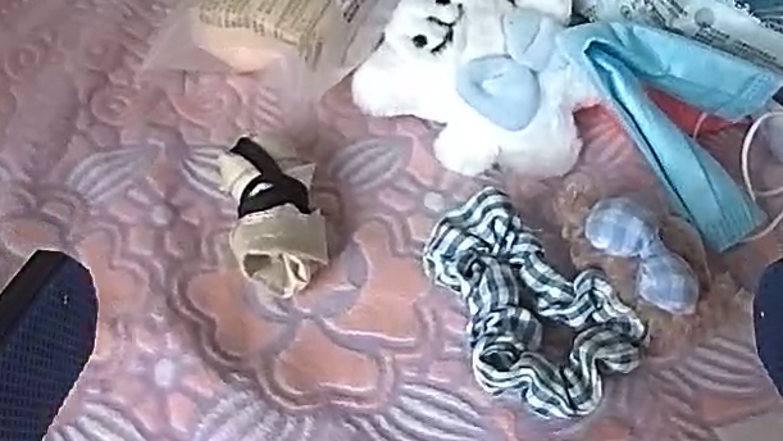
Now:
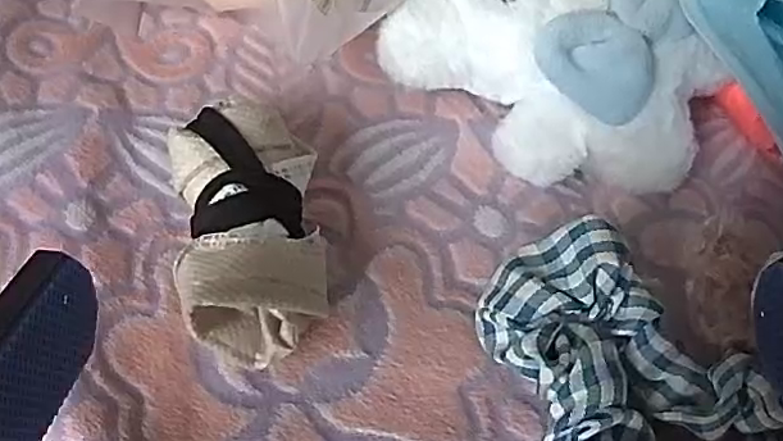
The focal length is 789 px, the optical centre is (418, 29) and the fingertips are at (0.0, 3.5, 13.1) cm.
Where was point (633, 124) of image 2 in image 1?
[527, 130]
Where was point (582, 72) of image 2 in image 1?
[489, 97]
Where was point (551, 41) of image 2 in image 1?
[466, 78]
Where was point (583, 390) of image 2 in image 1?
[488, 294]
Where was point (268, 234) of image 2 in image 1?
[287, 211]
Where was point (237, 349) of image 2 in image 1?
[272, 283]
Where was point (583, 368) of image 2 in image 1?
[488, 281]
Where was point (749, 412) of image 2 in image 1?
[599, 307]
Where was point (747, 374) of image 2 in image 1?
[595, 281]
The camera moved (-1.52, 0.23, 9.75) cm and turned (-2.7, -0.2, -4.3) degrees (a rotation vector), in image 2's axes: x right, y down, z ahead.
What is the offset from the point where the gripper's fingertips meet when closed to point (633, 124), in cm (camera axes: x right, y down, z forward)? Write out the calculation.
Same point in image 1: (527, 130)
Lens distortion: small
Corrected for the turn = (527, 130) rotated by (2.7, 0.2, 4.3) degrees = (523, 100)
Parallax in x = 523 − 633 = -110 px
Pixels from centre = 523 − 418 = 105 px
Depth = (focal length × move right − pixels from centre × move ahead) / parallax = (789 × (-1.52) − 105 × 9.75) / (-110) = (-1199.28 − 1023.75) / (-110) = -2223.03 / (-110) = 20.2 cm
Right of the camera ≈ 5.7 cm
Down from the camera ≈ 2.5 cm
Offset = (right, down, depth) − fingertips = (5.7, 2.5, 20.2) − (0.0, 3.5, 13.1) = (5.7, -1.0, 7.1) cm
Would closing now pinch that exact spot? no
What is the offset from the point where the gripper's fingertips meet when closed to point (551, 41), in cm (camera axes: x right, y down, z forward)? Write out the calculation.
Same point in image 1: (466, 78)
Lens distortion: small
Corrected for the turn = (466, 78) rotated by (2.7, 0.2, 4.3) degrees = (466, 44)
Parallax in x = 466 − 551 = -85 px
Pixels from centre = 466 − 418 = 48 px
Depth = (focal length × move right − pixels from centre × move ahead) / parallax = (789 × (-1.52) − 48 × 9.75) / (-85) = (-1199.28 − 468) / (-85) = -1667.28 / (-85) = 19.6 cm
Right of the camera = (x − centre x) × depth / focal length = (551 − 418) × 19.6 / 789 = 3.3 cm
Down from the camera = (y − centre y) × depth / focal length = (41 − 29) × 19.6 / 789 = 0.3 cm
Offset = (right, down, depth) − fingertips = (3.3, 0.3, 19.6) − (0.0, 3.5, 13.1) = (3.3, -3.2, 6.5) cm
Would closing now pinch that exact spot? no
